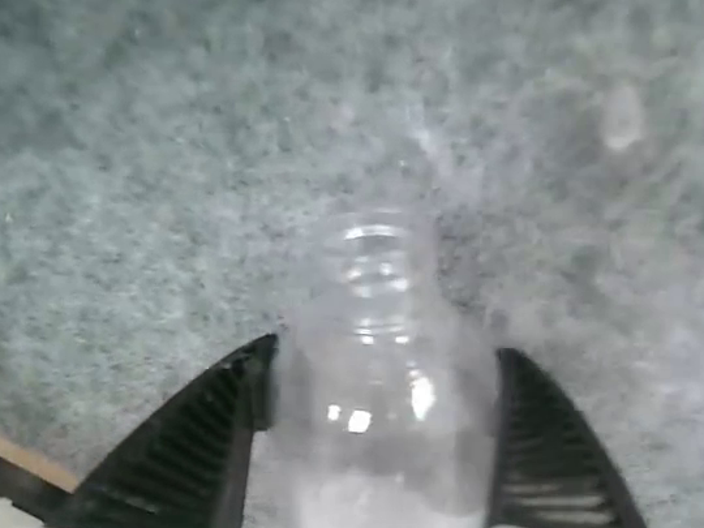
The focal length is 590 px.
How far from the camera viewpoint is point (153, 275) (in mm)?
122

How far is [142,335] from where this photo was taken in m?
0.130

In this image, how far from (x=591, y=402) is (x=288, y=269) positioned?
0.073m

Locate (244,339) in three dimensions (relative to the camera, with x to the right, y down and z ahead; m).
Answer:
(-0.023, 0.017, 0.128)

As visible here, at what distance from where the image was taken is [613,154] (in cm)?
10.4

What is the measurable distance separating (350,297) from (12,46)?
2.94 inches

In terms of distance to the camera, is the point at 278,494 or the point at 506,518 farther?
the point at 278,494

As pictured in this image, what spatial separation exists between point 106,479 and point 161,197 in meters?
0.051

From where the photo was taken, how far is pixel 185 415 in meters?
0.103

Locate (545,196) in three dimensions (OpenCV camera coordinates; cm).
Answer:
(3.6, -1.2, 10.8)

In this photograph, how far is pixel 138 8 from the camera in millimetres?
97

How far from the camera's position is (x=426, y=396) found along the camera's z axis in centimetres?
12.2

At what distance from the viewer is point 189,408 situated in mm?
104

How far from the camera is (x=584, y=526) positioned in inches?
3.18

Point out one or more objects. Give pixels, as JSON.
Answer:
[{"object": "clear bottle", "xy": [374, 410]}]

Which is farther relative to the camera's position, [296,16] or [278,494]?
[278,494]
